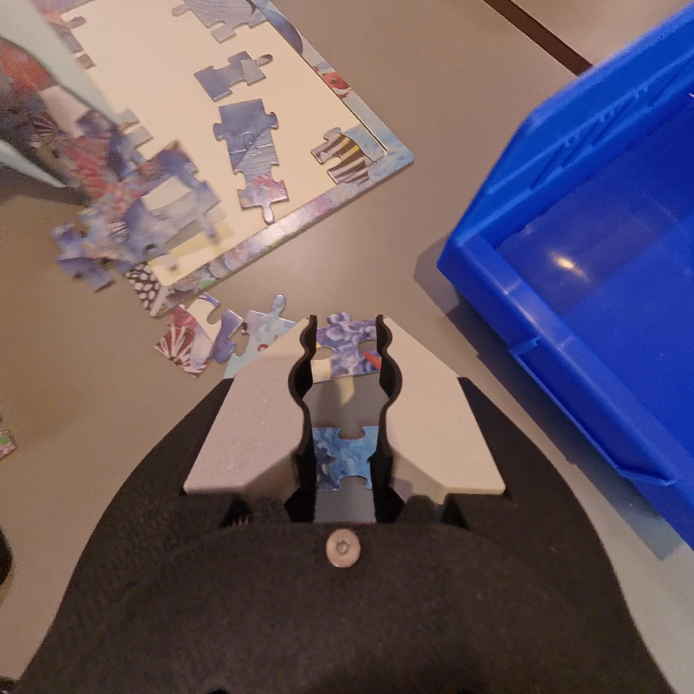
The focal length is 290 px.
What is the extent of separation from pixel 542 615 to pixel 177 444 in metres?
0.077

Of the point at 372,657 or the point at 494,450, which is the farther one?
the point at 494,450

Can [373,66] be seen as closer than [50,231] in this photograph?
No

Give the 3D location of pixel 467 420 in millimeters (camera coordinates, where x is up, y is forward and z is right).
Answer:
(-20, 79, 33)

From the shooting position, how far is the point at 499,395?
0.583 ft

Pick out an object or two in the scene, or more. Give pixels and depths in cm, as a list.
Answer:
- tray (150, 75): 23.1 cm
- blue bin (563, 263): 19.7 cm

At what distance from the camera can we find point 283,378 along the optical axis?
9.3 centimetres

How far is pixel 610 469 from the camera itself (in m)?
0.169

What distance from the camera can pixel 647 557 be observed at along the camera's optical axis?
0.519 feet

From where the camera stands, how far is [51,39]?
5.83 inches

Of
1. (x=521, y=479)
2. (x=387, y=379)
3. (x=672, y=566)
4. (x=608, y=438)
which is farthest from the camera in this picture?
(x=672, y=566)

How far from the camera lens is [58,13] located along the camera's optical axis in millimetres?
245

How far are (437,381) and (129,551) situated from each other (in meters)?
0.083

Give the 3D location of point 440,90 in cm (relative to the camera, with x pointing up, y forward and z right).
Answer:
(20.5, 23.3, 7.4)

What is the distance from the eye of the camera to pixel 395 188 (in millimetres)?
212

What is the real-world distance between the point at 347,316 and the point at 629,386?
7.00 inches

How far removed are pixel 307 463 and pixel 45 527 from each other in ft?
0.607

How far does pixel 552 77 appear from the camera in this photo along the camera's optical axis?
9.37 inches
